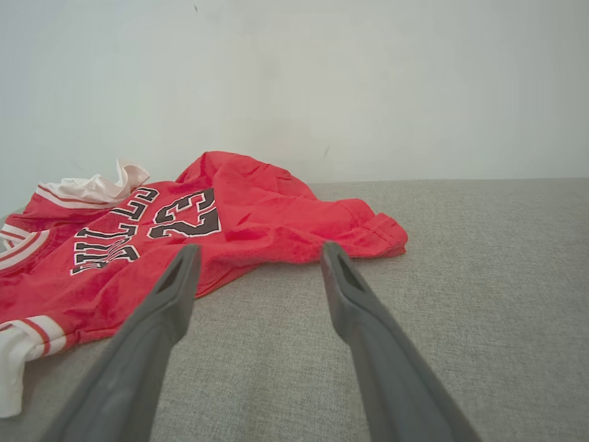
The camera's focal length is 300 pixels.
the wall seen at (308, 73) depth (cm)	49.6
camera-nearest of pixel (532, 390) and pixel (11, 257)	pixel (532, 390)
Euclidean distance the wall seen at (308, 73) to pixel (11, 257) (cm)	46.4
